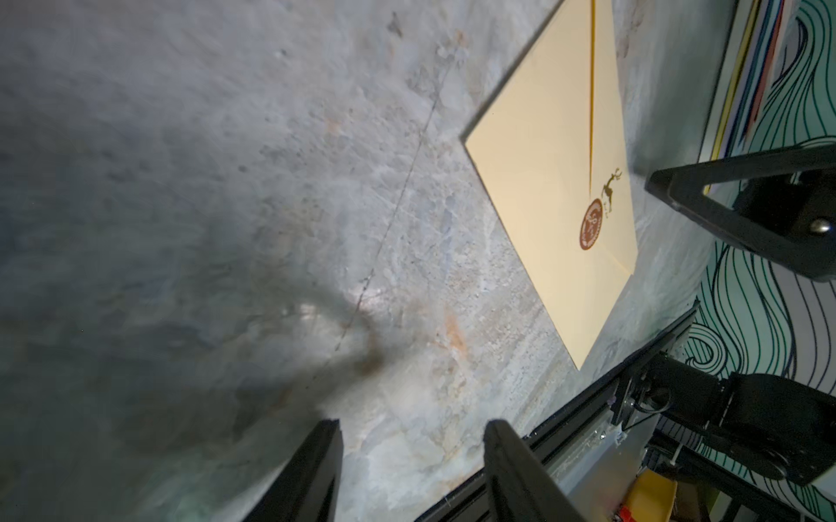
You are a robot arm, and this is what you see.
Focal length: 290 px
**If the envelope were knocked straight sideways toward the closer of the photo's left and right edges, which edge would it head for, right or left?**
Right.

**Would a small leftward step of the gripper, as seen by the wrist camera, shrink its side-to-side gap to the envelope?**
No.

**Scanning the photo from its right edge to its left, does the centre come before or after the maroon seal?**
After.

